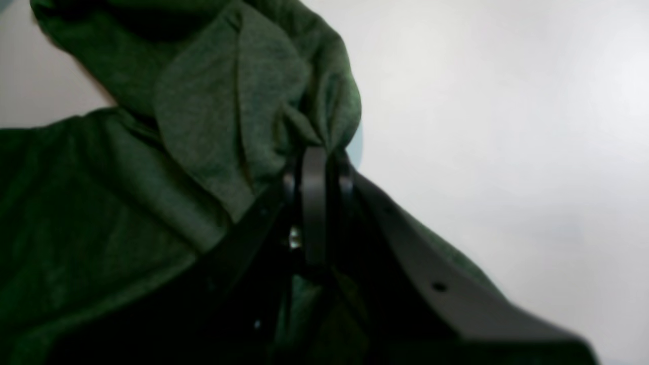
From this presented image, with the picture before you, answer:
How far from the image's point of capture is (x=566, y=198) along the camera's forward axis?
0.105 metres

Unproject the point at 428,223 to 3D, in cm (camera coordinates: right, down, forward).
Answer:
(4.3, 1.7, 11.5)

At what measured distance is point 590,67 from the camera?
4.26 inches

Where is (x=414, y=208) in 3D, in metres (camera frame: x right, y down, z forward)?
(0.038, 0.011, 0.117)

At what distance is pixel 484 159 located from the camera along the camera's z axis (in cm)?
11.3

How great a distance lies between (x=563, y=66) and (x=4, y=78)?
1.265 feet

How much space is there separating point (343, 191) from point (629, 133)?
0.111m

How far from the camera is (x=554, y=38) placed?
11.3 centimetres

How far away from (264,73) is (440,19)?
0.084 meters

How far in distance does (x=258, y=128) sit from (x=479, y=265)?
106mm

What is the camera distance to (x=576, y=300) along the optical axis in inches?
3.94

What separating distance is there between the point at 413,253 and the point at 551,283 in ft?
0.251

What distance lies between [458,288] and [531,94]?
0.325 feet

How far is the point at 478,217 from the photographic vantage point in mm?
111

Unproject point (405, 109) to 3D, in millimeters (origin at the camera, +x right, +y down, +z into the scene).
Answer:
(37, -33, 124)

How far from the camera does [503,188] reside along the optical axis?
0.110m

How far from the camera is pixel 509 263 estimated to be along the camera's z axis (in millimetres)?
107

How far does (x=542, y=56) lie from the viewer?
113 mm
